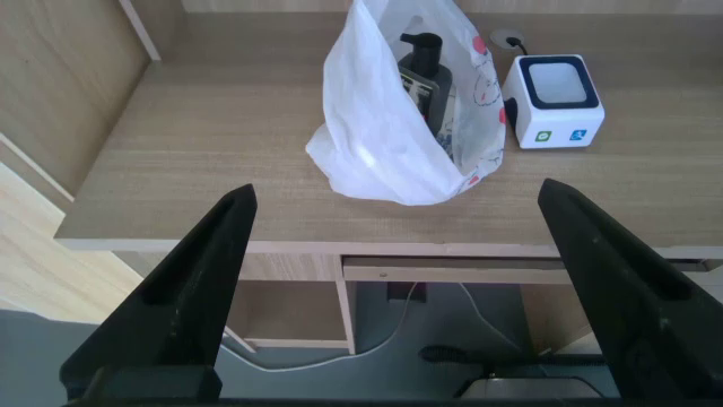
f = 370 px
farther object (the spot at (171, 196) | the spot at (38, 337)) = spot at (38, 337)
the spot at (452, 262) camera distance (cm) = 49
sensor-to-spot at (171, 217) distance (cm) = 43
distance camera to the spot at (363, 345) (cm) = 105
